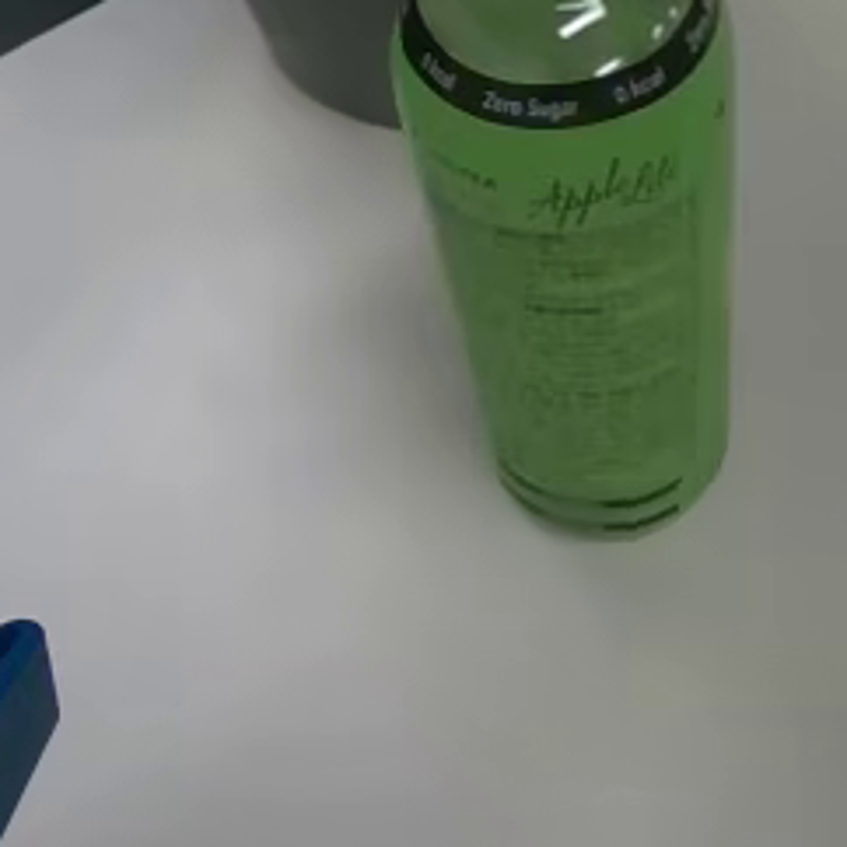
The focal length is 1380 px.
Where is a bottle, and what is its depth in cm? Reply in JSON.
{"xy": [561, 92], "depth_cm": 22.4}
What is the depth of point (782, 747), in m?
0.320
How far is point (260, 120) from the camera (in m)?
0.455
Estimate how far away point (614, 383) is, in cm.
28.8
